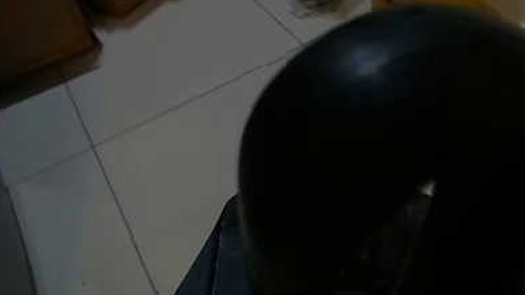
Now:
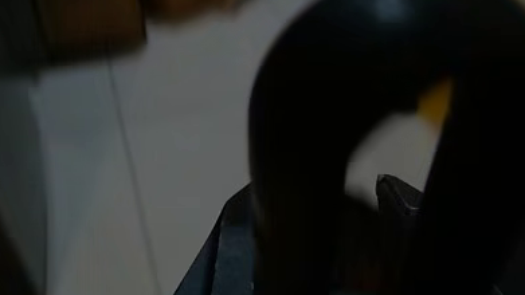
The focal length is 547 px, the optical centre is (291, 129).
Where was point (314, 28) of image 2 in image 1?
on the gripper
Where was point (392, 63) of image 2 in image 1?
on the gripper
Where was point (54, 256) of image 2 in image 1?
out of view
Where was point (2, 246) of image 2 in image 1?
out of view
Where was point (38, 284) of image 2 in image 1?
out of view
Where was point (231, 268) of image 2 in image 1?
on the gripper
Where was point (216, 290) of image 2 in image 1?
on the gripper
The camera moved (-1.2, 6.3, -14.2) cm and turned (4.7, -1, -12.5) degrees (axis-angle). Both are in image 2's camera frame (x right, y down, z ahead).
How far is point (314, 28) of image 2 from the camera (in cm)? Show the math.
Match in image 1: it moves with the camera, so can't triangulate
Depth ≈ 5.1 cm
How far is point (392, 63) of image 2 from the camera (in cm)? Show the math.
Match in image 1: it moves with the camera, so can't triangulate
Depth ≈ 4.9 cm
